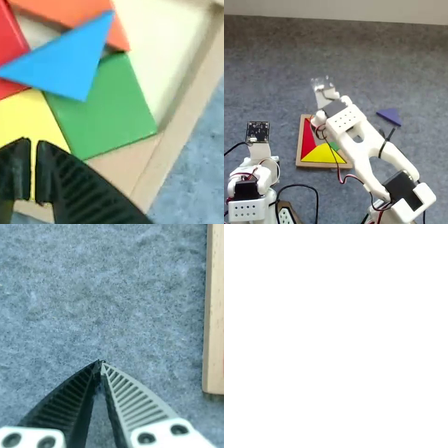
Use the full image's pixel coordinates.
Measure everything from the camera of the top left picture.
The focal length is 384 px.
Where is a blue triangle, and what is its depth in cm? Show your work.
Location: (60, 60)
Endpoints: (52, 40), (84, 101)
Apparent size = √((84 - 52)² + (101 - 40)²) = 69 px
Physical size ≈ 2.6 cm
Depth = focal length × physical size / apparent size = 384 × 2.6 / 69 = 14.5 cm
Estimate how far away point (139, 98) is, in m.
0.149
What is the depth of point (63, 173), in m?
0.111
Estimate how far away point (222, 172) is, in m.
0.166
